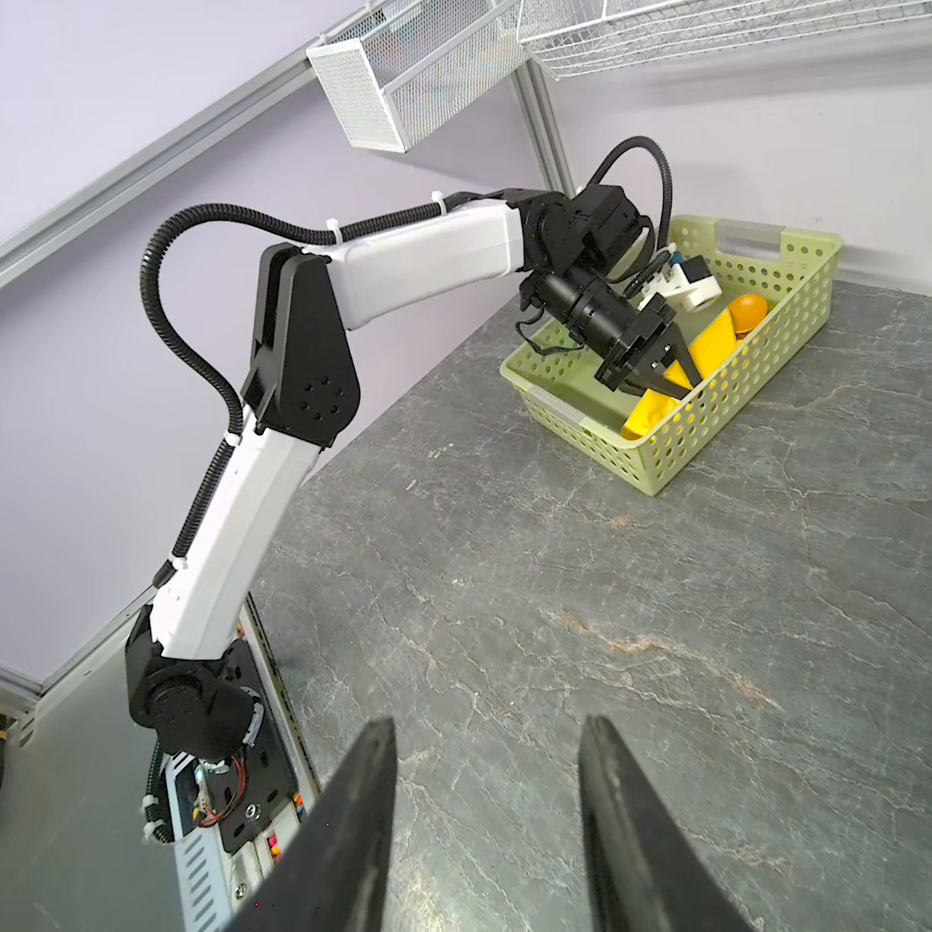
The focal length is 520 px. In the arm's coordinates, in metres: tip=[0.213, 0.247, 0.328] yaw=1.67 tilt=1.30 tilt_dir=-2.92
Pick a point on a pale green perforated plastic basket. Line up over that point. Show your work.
Pale green perforated plastic basket: at (624, 457)
Where the gripper would land: below the image
Offset right in the image ≈ 0.030 m
Offset up in the image ≈ 0.299 m
Image right, in the arm's axes = (cos(yaw), sin(yaw)) = (cos(1.67), sin(1.67)) = (-0.099, 0.995)
Image up, in the arm's axes = (-sin(yaw), cos(yaw)) = (-0.995, -0.099)
Move = offset right * image right + offset up * image up = 0.030 * (-0.099, 0.995) + 0.299 * (-0.995, -0.099) = (-0.300, 0.000) m
New position = tip + move = (0.213, 0.247) + (-0.300, 0.000) = (-0.087, 0.247) m
Length of the move = sqrt((-0.300)^2 + 0.000^2) = 0.300 m
Lined up already (within 0.02 m)? 0.300 >= 0.02, so no
